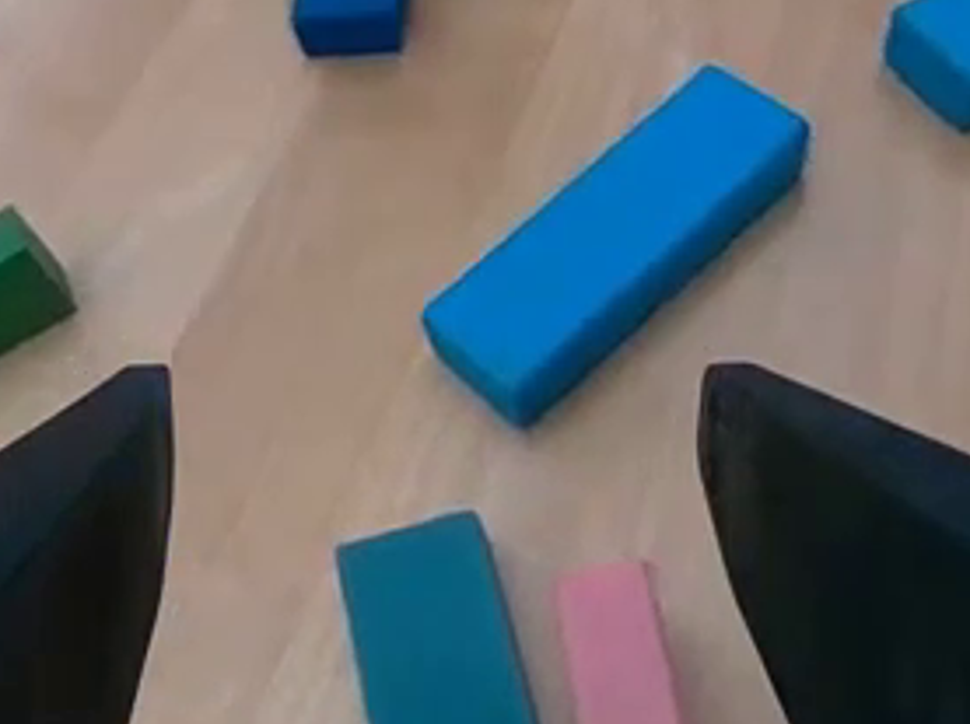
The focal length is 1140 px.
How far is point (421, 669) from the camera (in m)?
0.17
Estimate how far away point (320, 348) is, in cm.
22.0
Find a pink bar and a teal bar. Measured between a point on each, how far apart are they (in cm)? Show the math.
Pink bar: at (621, 683), depth ≈ 15.0 cm
Teal bar: at (446, 659), depth ≈ 16.7 cm
Difference in the image plane ≈ 2.2 cm
Depth difference = 16.7 - 15.0 = 1.7 cm
Straight-line distance = √(difference in the image plane² + depth difference²) = √(2.2² + 1.7²) = 2.8 cm
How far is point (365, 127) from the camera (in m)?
0.25
